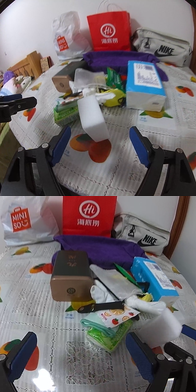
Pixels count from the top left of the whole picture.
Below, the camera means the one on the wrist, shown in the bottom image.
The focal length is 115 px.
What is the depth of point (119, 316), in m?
0.182
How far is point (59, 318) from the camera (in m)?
0.217
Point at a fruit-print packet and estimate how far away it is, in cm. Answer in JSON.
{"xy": [117, 317], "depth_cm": 18.2}
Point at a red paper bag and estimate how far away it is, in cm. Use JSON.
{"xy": [88, 209], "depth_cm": 36.5}
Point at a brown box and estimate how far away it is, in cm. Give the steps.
Pixel: (71, 278)
Edge pixels: (51, 275), (92, 277)
Span in the image = sqrt((92 - 51)**2 + (277 - 275)**2) = 41 px
Actual span ~ 7.8 cm
Distance from the camera = focal length * actual span / span in the image = 115 * 7.8 / 41 = 21.9 cm
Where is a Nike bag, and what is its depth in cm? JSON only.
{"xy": [142, 233], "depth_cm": 42.5}
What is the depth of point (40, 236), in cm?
39.5
